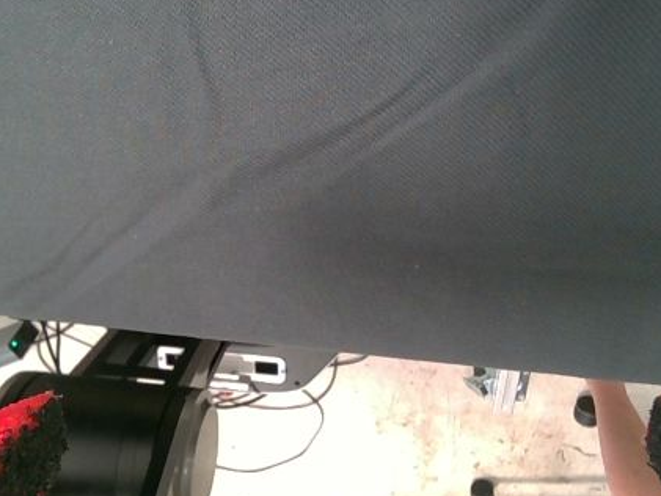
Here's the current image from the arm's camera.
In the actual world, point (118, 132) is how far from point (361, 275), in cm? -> Approx. 8.0 cm.
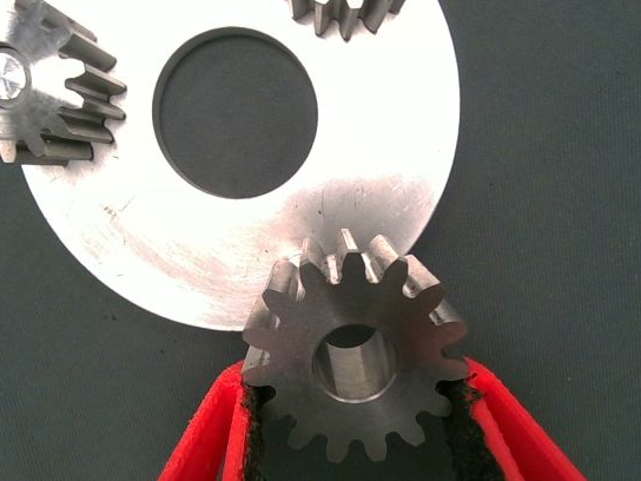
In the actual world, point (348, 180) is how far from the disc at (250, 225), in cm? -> Approx. 3.3 cm.
